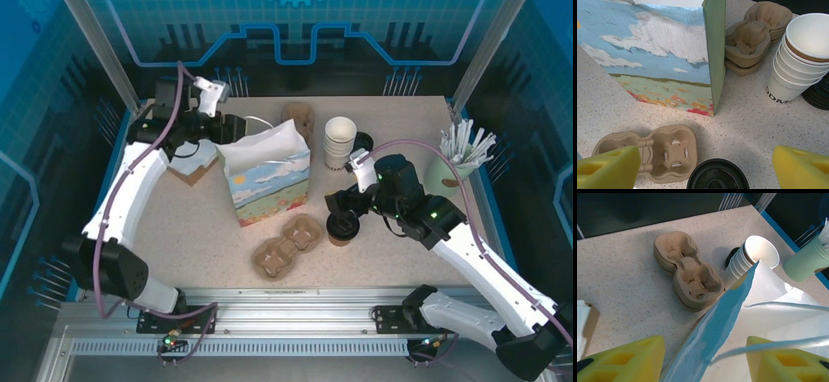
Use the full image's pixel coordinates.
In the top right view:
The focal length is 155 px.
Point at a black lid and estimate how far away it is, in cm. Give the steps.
Pixel: (718, 175)
Edges: (691, 173), (743, 173)
Apparent span = 743 - 691 = 52 px
True span ~ 7.4 cm
Depth = focal length * true span / apparent span = 155 * 7.4 / 52 = 22.1 cm
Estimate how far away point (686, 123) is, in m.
0.36
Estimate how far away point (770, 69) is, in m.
0.41
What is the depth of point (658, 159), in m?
0.31
